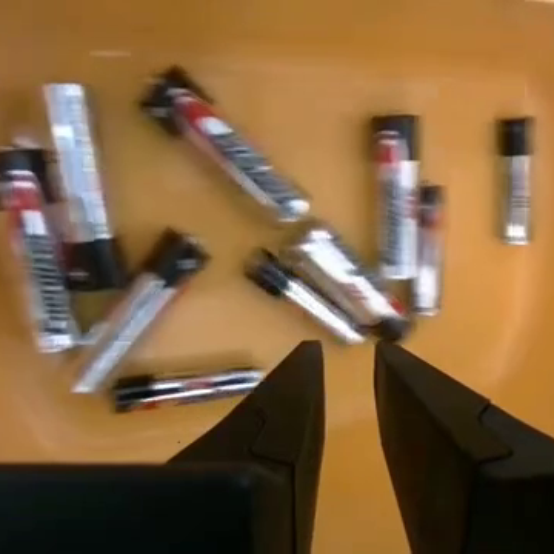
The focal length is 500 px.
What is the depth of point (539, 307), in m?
0.195
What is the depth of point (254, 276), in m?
0.151
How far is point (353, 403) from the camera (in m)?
0.175
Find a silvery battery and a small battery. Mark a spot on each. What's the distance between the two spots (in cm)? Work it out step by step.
Silvery battery: at (393, 128), depth ≈ 15.2 cm
Small battery: at (513, 128), depth ≈ 17.0 cm
Difference across the image ≈ 4.5 cm
Depth difference = 17.0 - 15.2 = 1.8 cm
Total distance = √(difference across the image² + depth difference²) = √(4.5² + 1.8²) = 4.8 cm
